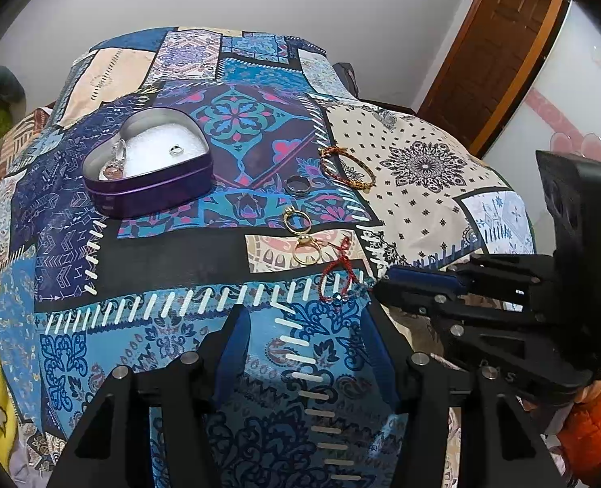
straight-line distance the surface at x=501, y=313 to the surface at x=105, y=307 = 21 centimetres.
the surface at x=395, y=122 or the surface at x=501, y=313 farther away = The surface at x=395, y=122.
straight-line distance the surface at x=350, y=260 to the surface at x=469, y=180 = 18 centimetres.
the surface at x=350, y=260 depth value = 17 centimetres.
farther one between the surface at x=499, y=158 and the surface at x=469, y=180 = The surface at x=499, y=158.
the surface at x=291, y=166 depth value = 22 centimetres.
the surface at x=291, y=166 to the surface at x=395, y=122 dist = 20 centimetres.
